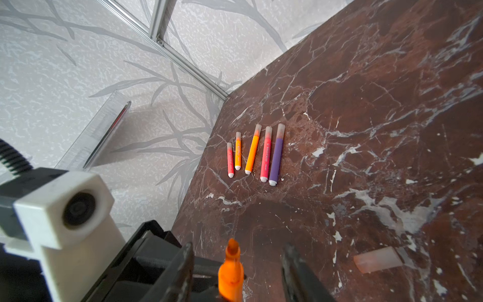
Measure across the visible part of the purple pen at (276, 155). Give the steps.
Actual span ≈ 13.4 cm
Edges: (272, 185), (282, 124)
Apparent span = √((282 − 272)² + (185 − 124)²) = 62 px
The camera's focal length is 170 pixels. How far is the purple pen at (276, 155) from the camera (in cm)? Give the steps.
Depth = focal length × actual span / apparent span = 170 × 13.4 / 62 = 36.7 cm
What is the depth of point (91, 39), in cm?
62.4
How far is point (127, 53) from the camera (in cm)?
68.3
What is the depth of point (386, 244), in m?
0.173
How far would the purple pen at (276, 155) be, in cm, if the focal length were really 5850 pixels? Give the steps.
Depth = focal length × actual span / apparent span = 5850 × 13.4 / 62 = 1264.4 cm
